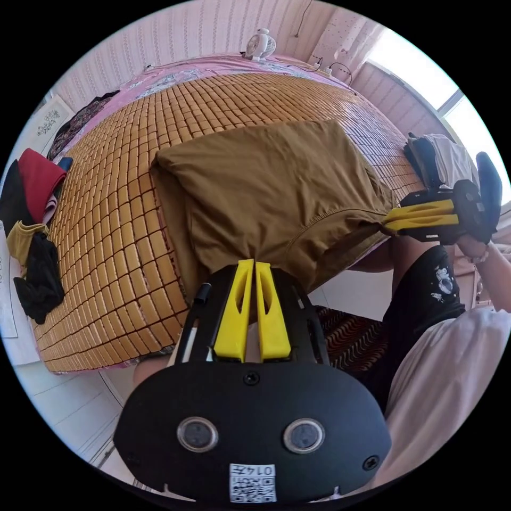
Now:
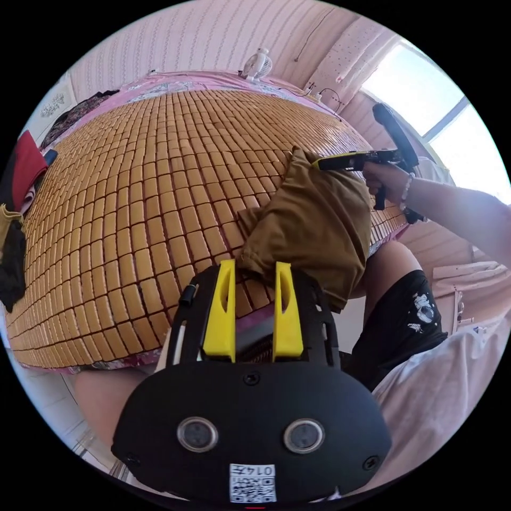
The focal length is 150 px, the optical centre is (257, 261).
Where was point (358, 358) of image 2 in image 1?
[389, 324]
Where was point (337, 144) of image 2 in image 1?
[358, 121]
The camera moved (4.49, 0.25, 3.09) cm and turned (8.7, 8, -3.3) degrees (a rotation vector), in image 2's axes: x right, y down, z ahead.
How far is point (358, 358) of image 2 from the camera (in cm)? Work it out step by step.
Same point in image 1: (389, 324)
Lens distortion: too large to triangulate
Depth by eye: about 21.0 cm
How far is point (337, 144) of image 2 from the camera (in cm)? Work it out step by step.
Same point in image 1: (358, 121)
Lens distortion: too large to triangulate
Depth by eye: about 38.6 cm
